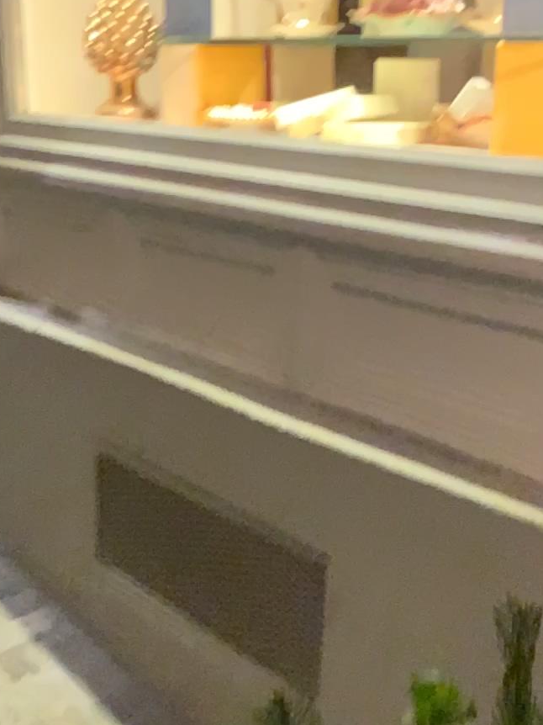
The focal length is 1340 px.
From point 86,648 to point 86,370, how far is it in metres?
0.50

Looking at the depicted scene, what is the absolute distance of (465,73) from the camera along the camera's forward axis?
76.8 inches

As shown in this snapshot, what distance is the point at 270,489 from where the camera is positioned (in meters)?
1.85

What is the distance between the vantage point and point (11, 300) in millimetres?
2626

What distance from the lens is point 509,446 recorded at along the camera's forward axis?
61.0 inches

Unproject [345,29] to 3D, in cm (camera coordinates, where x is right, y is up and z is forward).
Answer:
(13, 56, 235)

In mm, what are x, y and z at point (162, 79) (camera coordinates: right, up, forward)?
(-197, 510, 2502)

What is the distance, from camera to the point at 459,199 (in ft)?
5.20

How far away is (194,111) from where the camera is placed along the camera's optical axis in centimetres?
247

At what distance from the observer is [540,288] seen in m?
1.48

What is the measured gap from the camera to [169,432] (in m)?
2.05

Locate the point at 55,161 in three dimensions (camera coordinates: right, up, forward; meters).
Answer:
(-0.37, 0.34, 2.37)

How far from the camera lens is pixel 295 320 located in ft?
6.16
